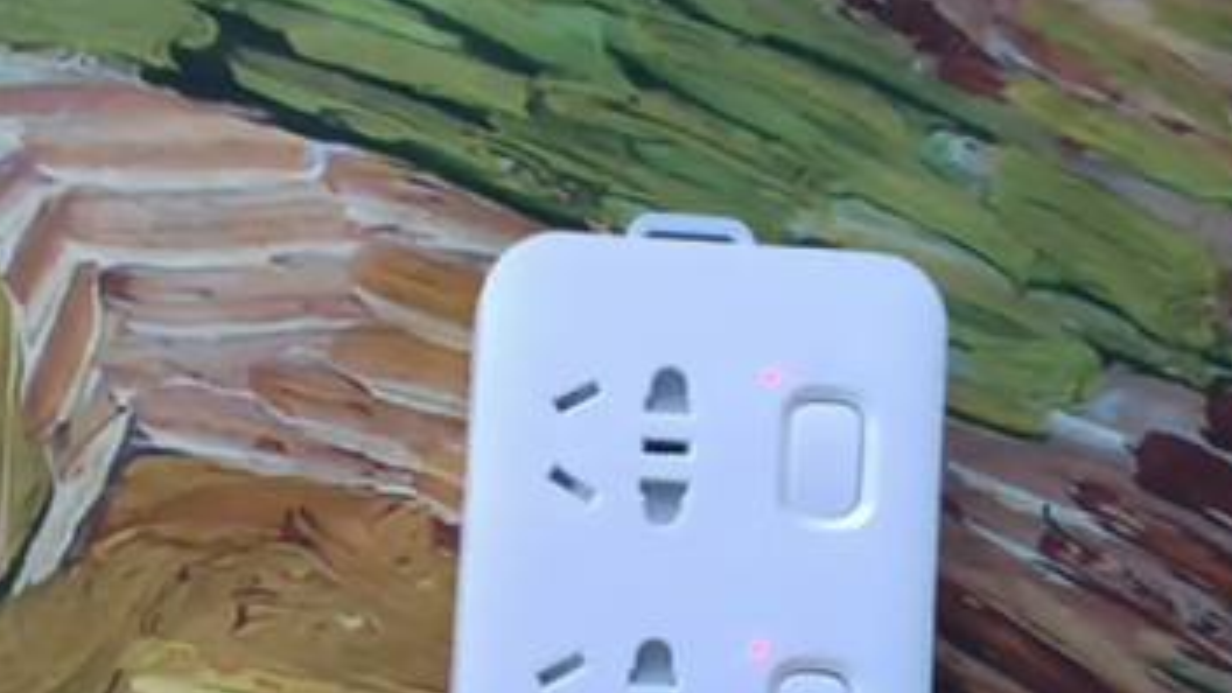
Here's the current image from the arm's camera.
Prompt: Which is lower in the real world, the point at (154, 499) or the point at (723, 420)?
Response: the point at (154, 499)

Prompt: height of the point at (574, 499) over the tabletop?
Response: 2.8 centimeters

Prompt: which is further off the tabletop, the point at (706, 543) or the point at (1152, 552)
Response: the point at (706, 543)

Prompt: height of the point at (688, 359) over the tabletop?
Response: 2.9 centimeters

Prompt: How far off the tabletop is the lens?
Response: 27.0 centimeters

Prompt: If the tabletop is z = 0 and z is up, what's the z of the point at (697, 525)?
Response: 2.8 centimeters

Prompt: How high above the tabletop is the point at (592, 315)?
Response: 2.8 centimeters

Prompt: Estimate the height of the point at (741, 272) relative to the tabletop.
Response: 2.9 centimeters

